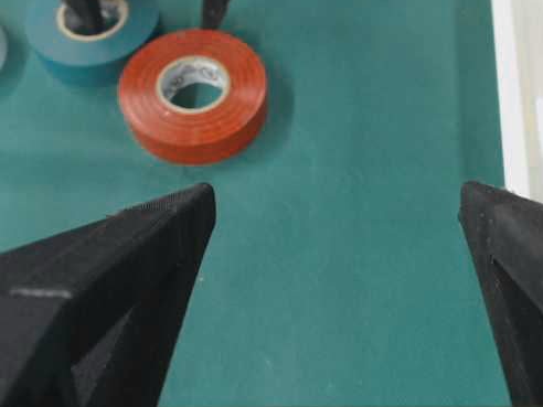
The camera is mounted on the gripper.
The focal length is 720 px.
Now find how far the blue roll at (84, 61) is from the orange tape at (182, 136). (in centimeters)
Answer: 7.1
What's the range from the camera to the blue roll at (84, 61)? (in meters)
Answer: 0.363
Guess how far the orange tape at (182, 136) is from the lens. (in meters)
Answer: 0.341
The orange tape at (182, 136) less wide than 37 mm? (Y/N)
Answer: N.
